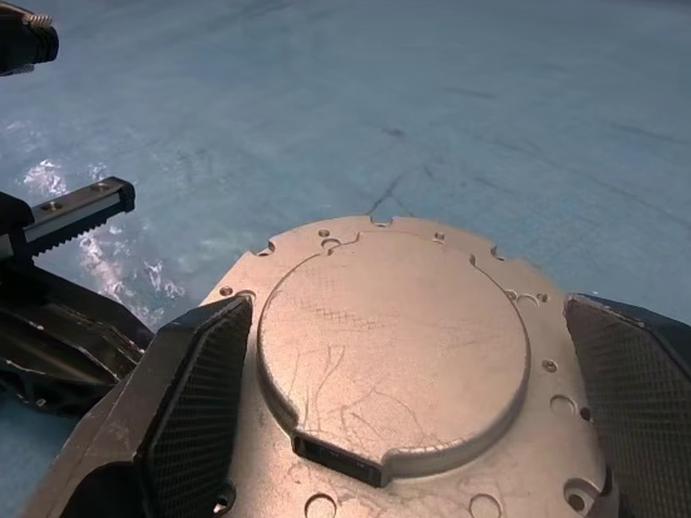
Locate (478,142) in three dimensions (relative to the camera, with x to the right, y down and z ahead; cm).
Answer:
(7.4, -6.4, 27.4)

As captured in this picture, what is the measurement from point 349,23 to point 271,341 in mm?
421

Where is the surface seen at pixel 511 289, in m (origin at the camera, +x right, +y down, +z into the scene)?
(0.039, 0.007, 0.116)

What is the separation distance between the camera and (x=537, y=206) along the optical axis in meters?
0.226

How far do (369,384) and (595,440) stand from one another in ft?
0.134

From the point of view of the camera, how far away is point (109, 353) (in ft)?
0.417

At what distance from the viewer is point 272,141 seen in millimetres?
298

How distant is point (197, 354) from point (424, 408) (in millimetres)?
39

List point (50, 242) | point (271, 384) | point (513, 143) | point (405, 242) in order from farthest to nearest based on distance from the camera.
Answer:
point (513, 143) > point (50, 242) > point (405, 242) > point (271, 384)

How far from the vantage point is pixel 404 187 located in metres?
0.248

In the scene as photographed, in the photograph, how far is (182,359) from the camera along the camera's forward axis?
0.239ft

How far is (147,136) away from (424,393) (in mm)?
295

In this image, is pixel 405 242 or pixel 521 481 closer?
pixel 521 481

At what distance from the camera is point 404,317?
0.100 metres

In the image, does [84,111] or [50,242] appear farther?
[84,111]

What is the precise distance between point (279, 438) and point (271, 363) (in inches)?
0.52

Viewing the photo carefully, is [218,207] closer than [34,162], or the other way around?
[218,207]

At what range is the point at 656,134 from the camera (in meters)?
0.261

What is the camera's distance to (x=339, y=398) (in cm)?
8.6

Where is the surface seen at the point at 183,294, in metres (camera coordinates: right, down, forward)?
(-0.066, 0.015, 0.204)

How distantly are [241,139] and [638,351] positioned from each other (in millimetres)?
268

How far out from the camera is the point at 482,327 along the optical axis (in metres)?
0.097

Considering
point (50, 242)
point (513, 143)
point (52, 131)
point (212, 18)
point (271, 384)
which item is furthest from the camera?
point (212, 18)
